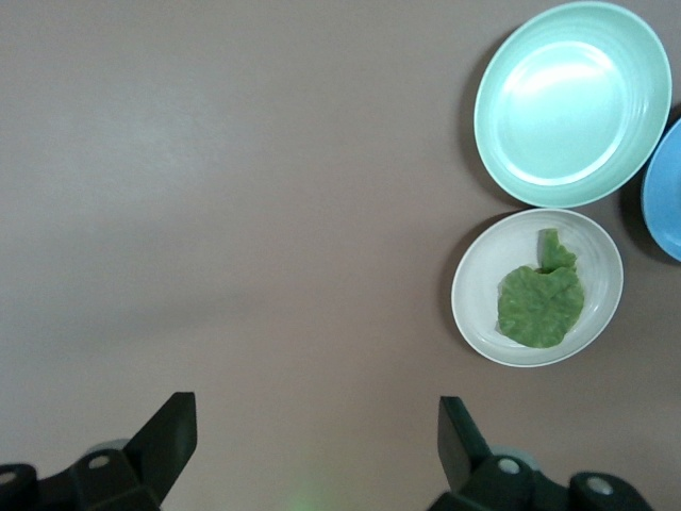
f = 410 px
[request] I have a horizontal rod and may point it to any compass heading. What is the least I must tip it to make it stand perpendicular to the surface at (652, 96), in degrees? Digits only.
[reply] 49
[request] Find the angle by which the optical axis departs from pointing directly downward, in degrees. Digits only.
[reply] 17
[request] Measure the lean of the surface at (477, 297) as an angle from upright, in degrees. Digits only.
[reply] 82
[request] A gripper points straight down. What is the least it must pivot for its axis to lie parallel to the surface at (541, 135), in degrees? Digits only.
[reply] 89
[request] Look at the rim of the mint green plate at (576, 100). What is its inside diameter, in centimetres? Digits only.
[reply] 19
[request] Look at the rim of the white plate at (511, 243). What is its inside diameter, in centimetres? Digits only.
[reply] 19
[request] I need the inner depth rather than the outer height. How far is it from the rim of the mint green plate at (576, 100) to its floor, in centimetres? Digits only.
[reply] 2
